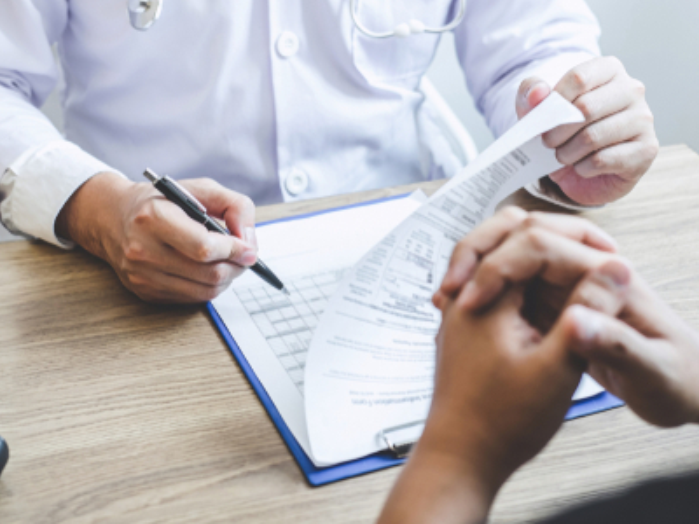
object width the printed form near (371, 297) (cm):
23
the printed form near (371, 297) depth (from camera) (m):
0.68
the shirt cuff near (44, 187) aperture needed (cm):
8
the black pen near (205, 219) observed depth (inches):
29
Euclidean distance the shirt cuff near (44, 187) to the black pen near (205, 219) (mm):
153
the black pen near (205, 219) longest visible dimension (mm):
140
